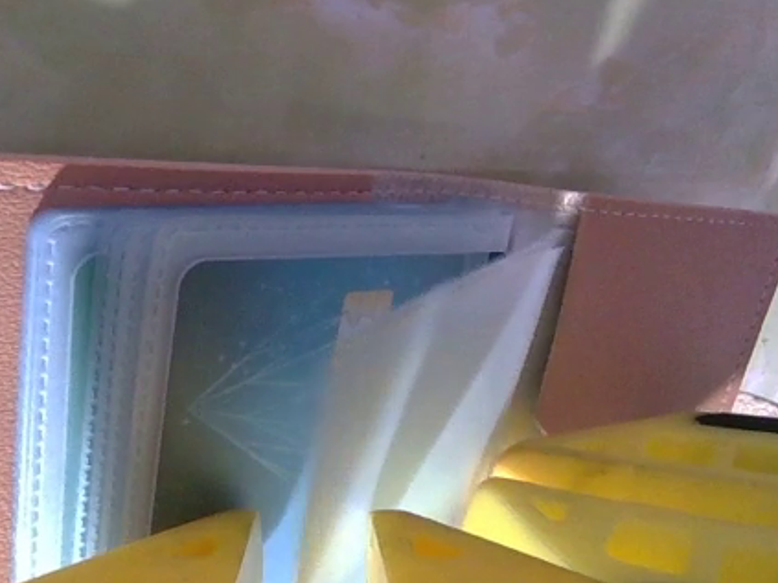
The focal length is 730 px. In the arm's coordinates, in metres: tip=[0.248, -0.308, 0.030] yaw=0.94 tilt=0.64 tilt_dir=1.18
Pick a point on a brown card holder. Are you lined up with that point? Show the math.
Brown card holder: pixel (670, 284)
Where the gripper would land, going straight down: (295, 484)
Offset right in the image ≈ 0.084 m
Offset up in the image ≈ 0.012 m
Image right, in the arm's axes = (cos(yaw), sin(yaw)) = (cos(0.94), sin(0.94)) = (0.590, 0.808)
Image up, in the arm's axes = (-sin(yaw), cos(yaw)) = (-0.808, 0.590)
Move = offset right * image right + offset up * image up = 0.084 * (0.590, 0.808) + 0.012 * (-0.808, 0.590) = (0.040, 0.075) m
Target = tip + move = (0.248, -0.308) + (0.040, 0.075) = (0.288, -0.233) m
Length of the move = sqrt(0.040^2 + 0.075^2) = 0.085 m
Lined up (within 0.02 m)? 0.085 >= 0.02, so no
